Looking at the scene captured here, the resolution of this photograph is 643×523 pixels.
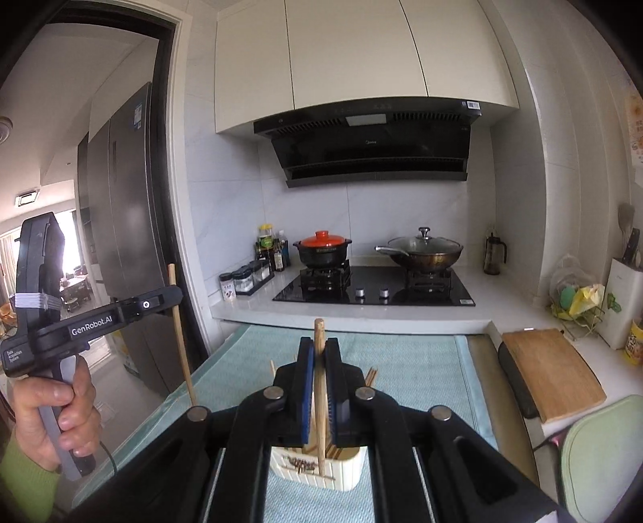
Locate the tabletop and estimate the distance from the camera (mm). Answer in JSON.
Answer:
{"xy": [422, 362], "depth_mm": 608}

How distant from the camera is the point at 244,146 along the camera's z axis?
3.688 ft

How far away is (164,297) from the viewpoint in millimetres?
187

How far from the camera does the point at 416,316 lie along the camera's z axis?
0.733 meters

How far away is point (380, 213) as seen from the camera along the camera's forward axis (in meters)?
1.203

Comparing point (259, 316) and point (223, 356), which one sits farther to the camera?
point (259, 316)

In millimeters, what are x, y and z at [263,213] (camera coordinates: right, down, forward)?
(-313, -372, 1366)

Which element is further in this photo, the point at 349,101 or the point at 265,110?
the point at 265,110

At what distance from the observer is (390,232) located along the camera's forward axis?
1.219 meters

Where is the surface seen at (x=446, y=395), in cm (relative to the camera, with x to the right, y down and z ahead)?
(30.4, 27.5, 47.9)

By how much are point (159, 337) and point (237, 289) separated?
55.8 cm

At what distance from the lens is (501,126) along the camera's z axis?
0.721m

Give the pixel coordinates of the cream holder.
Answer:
[313,467]

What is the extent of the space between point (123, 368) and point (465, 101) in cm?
298.5

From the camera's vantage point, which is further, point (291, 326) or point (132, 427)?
point (132, 427)

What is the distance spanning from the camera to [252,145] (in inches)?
46.87

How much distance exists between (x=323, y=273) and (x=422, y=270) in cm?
41.3

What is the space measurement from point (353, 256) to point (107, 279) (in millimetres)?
1541

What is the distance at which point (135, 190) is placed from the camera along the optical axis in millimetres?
823
